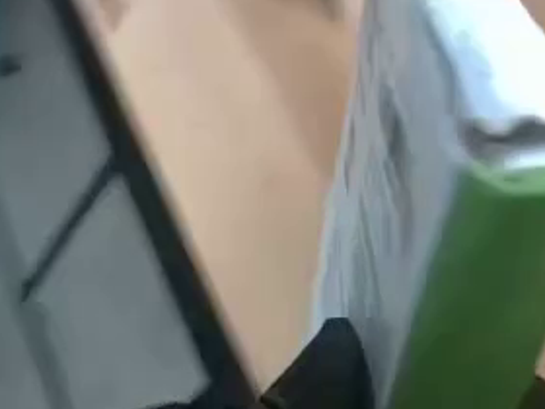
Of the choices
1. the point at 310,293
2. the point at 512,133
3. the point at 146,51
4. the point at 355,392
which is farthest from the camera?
the point at 146,51

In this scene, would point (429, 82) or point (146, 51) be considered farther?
point (146, 51)

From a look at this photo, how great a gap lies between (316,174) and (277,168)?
17 millimetres

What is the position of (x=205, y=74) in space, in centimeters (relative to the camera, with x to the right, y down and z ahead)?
(-2.3, -4.5, 22.9)

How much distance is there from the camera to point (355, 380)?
7.9 cm

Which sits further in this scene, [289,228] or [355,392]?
[289,228]

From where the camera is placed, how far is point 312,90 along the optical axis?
18.9 cm

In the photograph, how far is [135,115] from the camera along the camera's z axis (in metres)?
0.26

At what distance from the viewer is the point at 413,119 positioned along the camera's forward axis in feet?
0.21

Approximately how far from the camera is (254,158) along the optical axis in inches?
8.15

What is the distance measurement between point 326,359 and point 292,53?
129 millimetres

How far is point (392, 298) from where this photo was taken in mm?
65

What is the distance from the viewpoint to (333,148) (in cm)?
18.1

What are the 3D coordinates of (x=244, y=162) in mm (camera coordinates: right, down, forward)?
(-8, -13, 210)

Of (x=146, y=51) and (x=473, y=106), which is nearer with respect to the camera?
(x=473, y=106)

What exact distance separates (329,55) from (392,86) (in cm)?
11.3

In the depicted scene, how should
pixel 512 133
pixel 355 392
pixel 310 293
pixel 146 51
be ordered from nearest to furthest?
1. pixel 512 133
2. pixel 355 392
3. pixel 310 293
4. pixel 146 51

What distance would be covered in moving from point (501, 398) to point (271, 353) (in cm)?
14.1

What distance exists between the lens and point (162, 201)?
9.65 inches

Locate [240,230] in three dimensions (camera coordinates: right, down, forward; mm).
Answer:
(-10, 9, 210)

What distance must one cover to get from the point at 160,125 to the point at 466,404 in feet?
0.67

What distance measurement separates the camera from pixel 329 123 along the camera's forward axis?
183 mm
